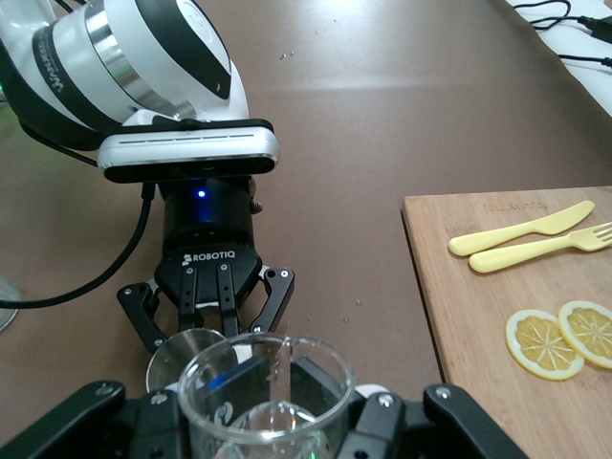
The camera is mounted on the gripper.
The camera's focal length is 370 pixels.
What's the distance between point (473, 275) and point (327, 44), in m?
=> 0.613 metres
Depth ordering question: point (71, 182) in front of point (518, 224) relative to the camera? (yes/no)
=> No
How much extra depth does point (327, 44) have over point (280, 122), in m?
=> 0.188 metres
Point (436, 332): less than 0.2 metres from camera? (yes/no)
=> No
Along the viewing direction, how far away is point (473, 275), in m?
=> 0.348 metres
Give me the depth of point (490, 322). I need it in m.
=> 0.316 metres
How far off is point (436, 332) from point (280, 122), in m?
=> 0.397 metres
